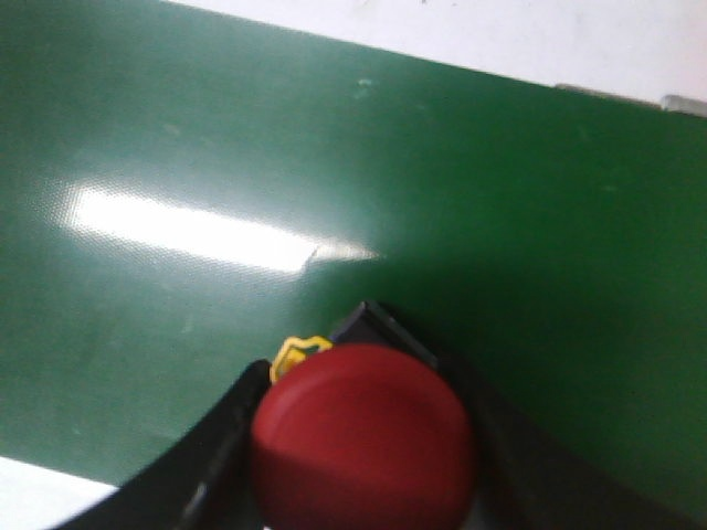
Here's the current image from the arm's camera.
Prompt: How far from the camera would you say the surface at (87, 190) is, in cm? Just the number.
Response: 17.1

Prompt: Along the viewing direction, how far away is the surface at (303, 181), in cm? Just the number.
Response: 17.0

Prompt: Depth estimate for the red button near (355, 453), please. Measure in cm. Just the number.
Response: 8.0

